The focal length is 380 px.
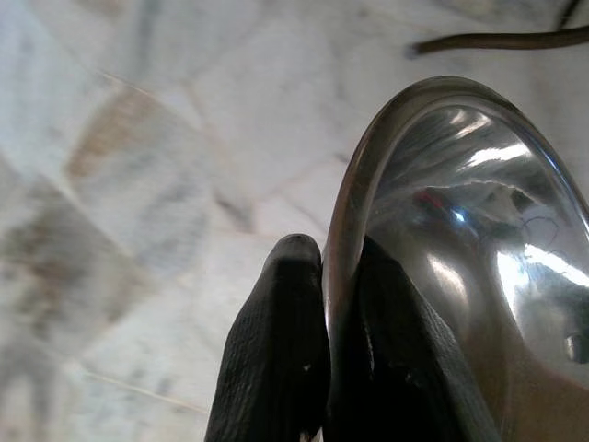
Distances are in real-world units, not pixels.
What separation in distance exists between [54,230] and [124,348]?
34.4 centimetres

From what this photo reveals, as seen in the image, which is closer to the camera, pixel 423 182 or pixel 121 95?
pixel 423 182

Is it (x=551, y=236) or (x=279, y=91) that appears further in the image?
(x=279, y=91)

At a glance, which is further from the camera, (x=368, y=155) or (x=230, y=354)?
(x=368, y=155)

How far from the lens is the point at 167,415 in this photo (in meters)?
0.82

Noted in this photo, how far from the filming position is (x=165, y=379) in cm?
82.8

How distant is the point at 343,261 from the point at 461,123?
0.285ft

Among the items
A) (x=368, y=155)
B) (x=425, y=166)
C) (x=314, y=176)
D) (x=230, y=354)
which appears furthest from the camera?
(x=314, y=176)

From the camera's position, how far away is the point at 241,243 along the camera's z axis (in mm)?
842

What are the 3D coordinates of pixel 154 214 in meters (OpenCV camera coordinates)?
(-0.327, -0.023, 0.860)

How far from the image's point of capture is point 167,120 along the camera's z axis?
2.815 ft

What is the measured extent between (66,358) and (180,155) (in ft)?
1.90

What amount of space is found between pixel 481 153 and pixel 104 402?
101.5cm

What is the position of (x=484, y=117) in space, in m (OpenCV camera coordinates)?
(0.067, -0.038, 0.133)

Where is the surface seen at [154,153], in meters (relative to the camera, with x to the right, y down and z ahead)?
(-0.322, -0.160, 0.846)

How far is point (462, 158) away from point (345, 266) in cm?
10.0

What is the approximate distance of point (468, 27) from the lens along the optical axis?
81.9 cm

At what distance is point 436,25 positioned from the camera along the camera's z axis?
0.82 m

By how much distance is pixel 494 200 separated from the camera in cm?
16.5

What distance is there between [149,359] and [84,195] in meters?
0.42

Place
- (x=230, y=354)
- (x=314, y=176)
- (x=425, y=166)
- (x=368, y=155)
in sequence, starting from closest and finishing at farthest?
1. (x=230, y=354)
2. (x=368, y=155)
3. (x=425, y=166)
4. (x=314, y=176)

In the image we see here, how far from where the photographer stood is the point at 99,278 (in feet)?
2.98

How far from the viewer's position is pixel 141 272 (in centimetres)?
87.2
